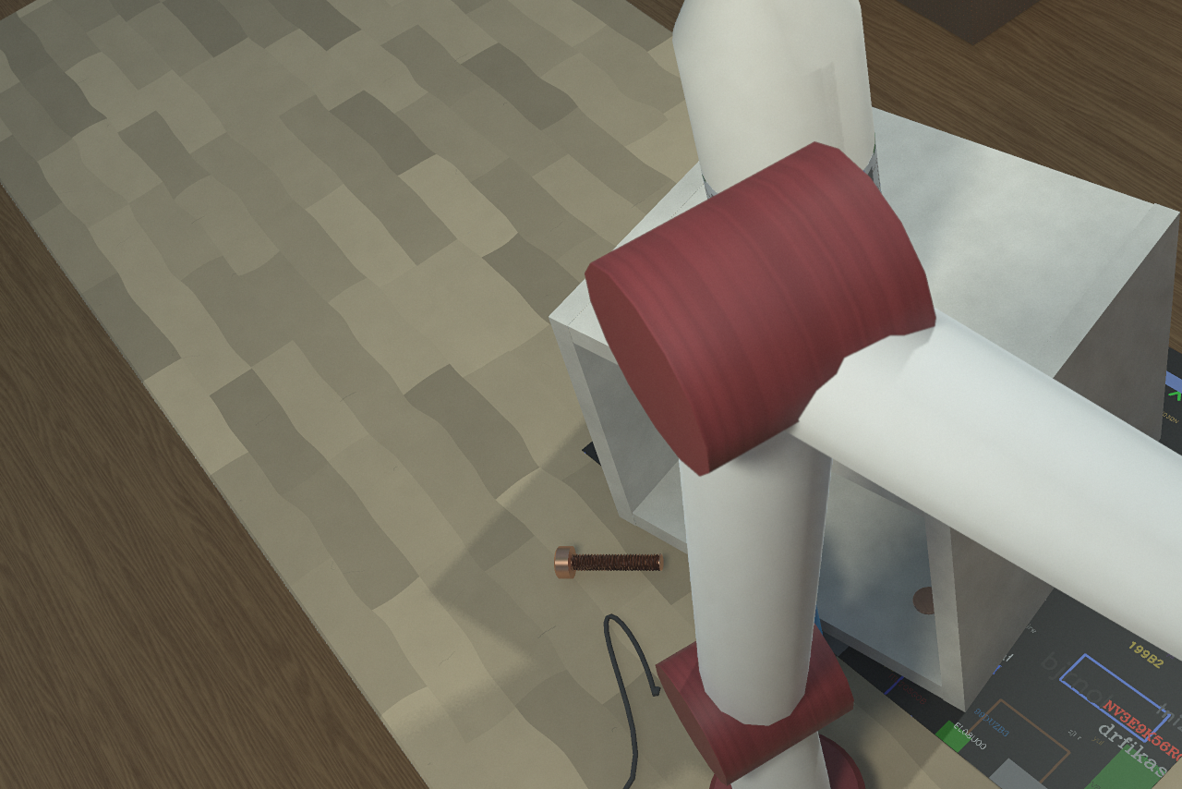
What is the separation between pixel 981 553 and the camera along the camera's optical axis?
892 millimetres

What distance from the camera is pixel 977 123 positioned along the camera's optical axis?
222.2cm

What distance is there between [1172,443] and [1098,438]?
655 mm

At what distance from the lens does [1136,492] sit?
18.48 inches

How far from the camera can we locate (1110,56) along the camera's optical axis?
224.8cm

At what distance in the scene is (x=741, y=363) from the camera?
0.443m

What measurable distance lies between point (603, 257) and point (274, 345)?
2.966 feet

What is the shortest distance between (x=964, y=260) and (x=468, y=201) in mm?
567

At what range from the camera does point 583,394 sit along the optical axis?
3.374 ft

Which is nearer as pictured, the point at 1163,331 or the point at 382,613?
the point at 1163,331

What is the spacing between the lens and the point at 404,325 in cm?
131.2

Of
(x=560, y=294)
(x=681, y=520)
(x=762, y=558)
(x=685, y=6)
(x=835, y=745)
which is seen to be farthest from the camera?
(x=560, y=294)

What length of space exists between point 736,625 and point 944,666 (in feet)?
1.109

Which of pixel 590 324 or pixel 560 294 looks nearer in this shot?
pixel 590 324

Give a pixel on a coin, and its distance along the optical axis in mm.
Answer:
(923, 600), 1025 mm

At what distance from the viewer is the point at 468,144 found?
4.724 feet

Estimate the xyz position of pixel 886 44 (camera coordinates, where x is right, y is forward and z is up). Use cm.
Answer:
(43.7, 236.8, 51.7)

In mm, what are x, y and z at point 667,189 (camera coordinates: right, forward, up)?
(64, 1346, 172)
